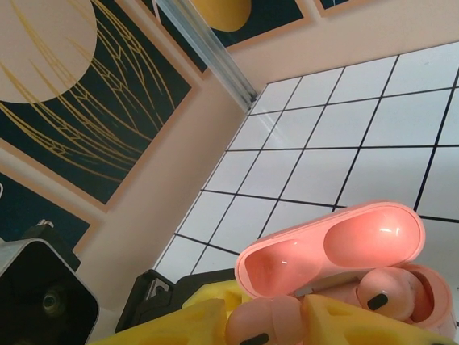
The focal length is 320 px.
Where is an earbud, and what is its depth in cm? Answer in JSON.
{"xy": [262, 326], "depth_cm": 8.0}
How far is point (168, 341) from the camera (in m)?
0.07
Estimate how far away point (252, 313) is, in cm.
8.1
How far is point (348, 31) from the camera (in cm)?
53.4
